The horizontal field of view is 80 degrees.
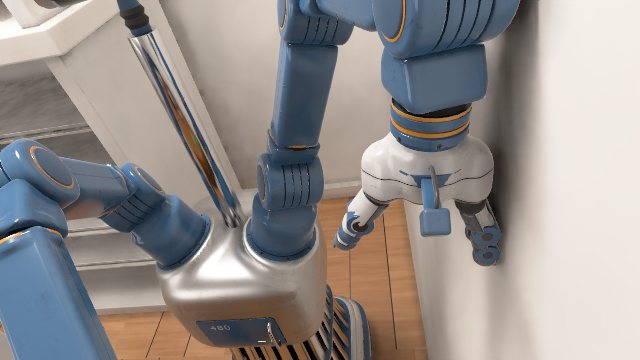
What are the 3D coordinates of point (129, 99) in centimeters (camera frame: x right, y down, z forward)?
(-60.5, -25.6, 121.6)

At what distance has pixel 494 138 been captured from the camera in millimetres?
331

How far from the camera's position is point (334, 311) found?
125.4 centimetres

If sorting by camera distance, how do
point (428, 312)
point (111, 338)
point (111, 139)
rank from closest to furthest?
point (111, 139), point (428, 312), point (111, 338)

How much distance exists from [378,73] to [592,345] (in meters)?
1.622

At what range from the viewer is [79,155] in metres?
1.534

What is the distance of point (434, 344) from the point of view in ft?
3.720

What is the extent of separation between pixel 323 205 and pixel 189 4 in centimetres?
118.9

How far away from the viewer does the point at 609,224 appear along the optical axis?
0.173 meters

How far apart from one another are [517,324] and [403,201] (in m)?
1.776

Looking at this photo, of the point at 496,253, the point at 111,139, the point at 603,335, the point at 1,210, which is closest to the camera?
the point at 603,335

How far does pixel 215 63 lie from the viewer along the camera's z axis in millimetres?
1723

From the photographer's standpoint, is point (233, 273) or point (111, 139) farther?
point (111, 139)

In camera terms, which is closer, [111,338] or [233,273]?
[233,273]

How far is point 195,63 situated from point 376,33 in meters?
0.812

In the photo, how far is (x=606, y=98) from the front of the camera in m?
0.165

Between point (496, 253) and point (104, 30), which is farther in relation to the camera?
point (104, 30)

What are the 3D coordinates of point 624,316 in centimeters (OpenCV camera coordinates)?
(13.5, 6.0, 17.0)

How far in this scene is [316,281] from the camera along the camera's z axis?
88.0 cm

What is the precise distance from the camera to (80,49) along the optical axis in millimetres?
1032

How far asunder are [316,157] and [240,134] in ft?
4.364

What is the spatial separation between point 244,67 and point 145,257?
94.3 centimetres

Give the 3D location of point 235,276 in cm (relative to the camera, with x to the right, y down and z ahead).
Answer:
(-17.7, 20.3, 80.4)
